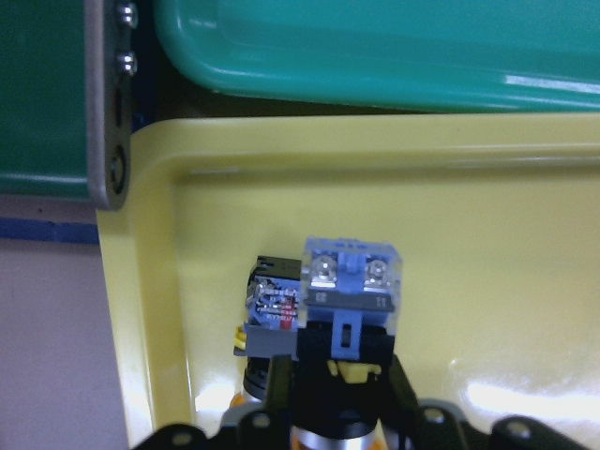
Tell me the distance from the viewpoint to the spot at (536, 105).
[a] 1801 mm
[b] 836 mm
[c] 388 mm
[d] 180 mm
[d] 180 mm
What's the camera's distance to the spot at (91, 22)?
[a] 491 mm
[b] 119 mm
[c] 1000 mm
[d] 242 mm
[b] 119 mm
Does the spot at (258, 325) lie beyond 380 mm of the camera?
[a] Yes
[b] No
[b] No
